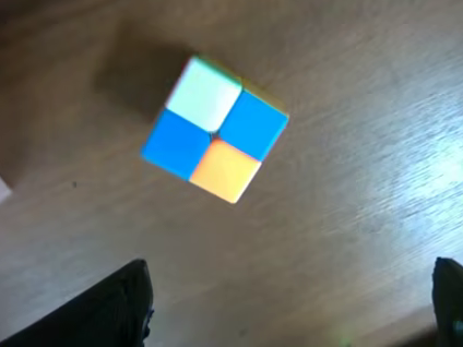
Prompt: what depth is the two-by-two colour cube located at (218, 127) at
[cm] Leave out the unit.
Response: 15.5

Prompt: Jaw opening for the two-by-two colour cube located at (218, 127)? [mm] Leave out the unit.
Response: 48

